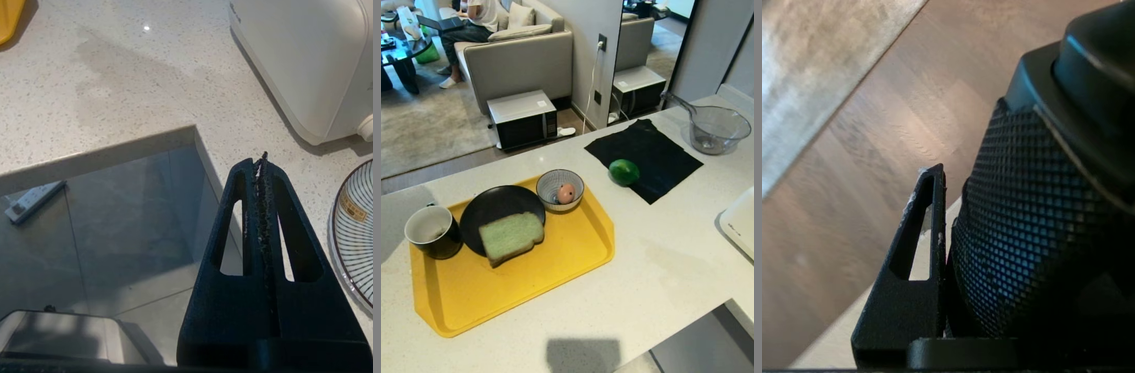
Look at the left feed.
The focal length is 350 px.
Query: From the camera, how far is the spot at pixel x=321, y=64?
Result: 29.0 centimeters
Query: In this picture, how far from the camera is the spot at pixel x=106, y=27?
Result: 47.7 centimeters
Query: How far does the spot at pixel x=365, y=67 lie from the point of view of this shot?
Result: 27.1 centimeters
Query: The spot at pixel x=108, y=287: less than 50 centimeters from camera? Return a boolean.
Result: False
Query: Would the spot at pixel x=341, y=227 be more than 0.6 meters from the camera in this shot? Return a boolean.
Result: False
